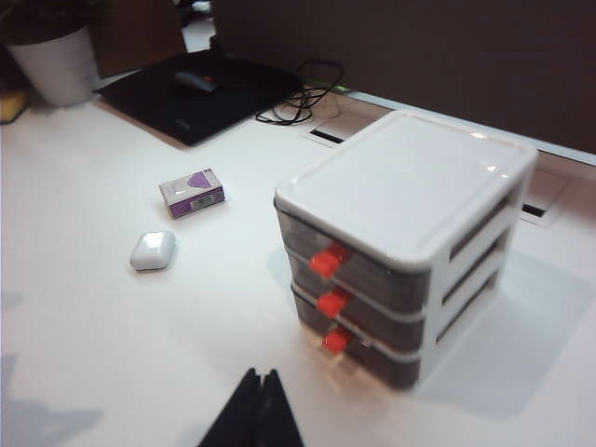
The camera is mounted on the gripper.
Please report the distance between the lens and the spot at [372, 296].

29 cm

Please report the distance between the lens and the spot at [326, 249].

29 cm

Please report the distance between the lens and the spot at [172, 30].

103 cm

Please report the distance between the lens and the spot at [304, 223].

30 cm

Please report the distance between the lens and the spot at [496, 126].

60 cm

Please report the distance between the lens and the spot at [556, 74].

51 cm

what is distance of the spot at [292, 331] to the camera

40 cm

